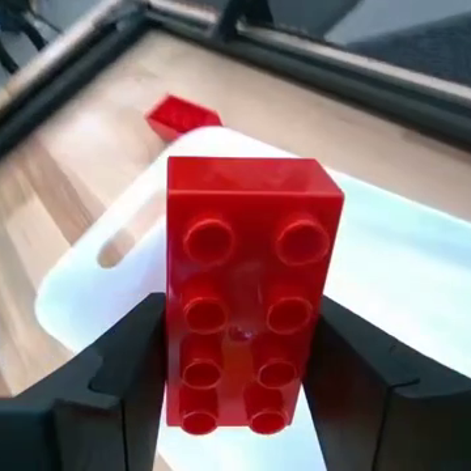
Q: Need the red block's length. Roughly is fine.
A: 62 mm.
Q: How far away from the viewer does the red block sit? Roughly is fine.
A: 80 mm.
Q: What's the minimum gripper opening that fits around the red block? Roughly is fine.
A: 30 mm.
